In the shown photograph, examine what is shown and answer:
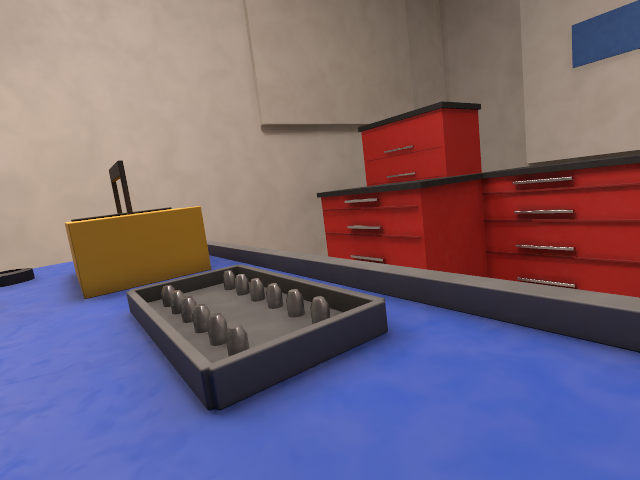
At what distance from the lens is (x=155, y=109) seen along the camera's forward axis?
3491 mm

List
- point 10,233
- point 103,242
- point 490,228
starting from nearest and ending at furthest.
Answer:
1. point 103,242
2. point 490,228
3. point 10,233

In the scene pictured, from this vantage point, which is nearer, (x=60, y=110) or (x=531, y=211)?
(x=531, y=211)

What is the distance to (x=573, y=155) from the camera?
469.0cm

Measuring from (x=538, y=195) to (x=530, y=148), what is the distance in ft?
12.065

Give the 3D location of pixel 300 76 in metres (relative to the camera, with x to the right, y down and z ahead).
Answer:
(-0.231, -1.935, 4.285)

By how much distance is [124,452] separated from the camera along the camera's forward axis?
0.681 feet

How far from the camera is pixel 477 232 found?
7.417 ft

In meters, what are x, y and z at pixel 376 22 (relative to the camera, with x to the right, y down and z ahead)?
(0.773, -2.976, 4.955)

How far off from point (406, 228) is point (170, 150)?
8.630 feet

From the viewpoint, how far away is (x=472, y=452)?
0.176 m

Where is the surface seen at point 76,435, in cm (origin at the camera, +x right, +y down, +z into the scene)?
(-15.4, 12.4, 23.0)

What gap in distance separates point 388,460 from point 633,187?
6.896ft

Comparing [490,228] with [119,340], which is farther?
[490,228]

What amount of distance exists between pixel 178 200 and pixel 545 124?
15.674 ft

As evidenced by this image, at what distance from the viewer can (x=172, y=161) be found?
360.2cm

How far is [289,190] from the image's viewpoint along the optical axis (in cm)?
440.2

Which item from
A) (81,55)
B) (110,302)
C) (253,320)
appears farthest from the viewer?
(81,55)

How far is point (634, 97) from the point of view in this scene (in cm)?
411.4

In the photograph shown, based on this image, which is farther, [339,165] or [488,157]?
[488,157]

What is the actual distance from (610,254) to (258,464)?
2189 mm

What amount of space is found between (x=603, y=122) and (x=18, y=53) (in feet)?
19.758

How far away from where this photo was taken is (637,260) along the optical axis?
1720 millimetres
